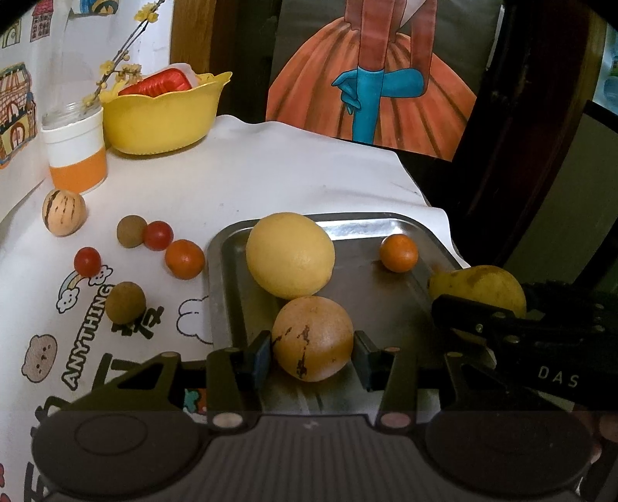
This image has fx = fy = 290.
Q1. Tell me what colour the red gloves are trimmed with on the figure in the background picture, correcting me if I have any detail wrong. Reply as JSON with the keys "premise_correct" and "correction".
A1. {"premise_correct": false, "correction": "The figure's gloves are blue, not red."}

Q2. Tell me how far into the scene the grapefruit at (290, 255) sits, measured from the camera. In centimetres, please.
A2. 16.9 cm.

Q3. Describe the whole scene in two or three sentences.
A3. A black gripper reaches over a dark metal tray holding several round, fruit-like objects, on a white surface printed with cartoon drawings and lettering. More small round items in red, orange and brown lie to the left of the tray. Behind them are a yellow bowl, a white and orange container, and a picture of a figure in an orange skirt and blue gloves.

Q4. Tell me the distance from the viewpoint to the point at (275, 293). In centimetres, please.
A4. 18.1 cm.

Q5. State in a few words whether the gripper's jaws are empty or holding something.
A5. Holding a round fruit-like object

